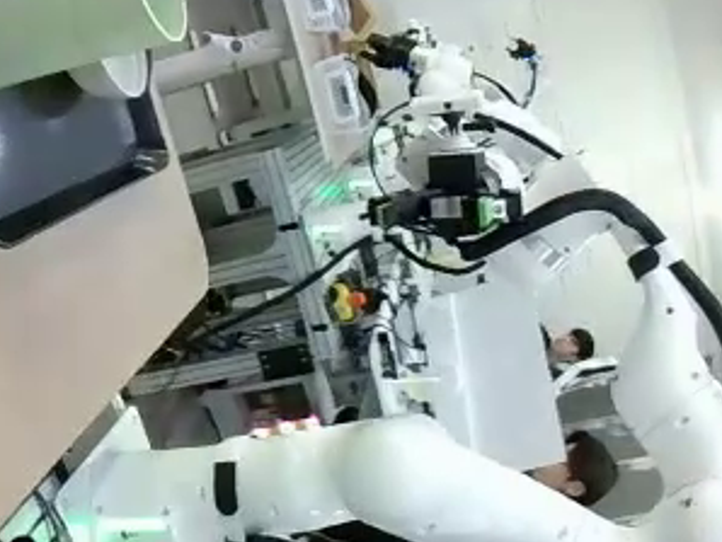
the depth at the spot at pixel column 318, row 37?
about 88.0 inches
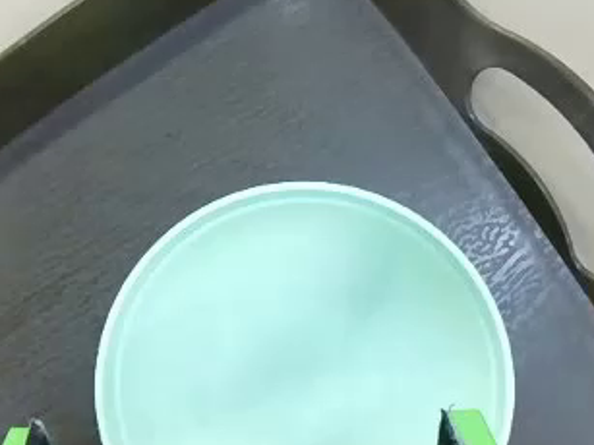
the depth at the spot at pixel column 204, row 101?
about 9.9 inches
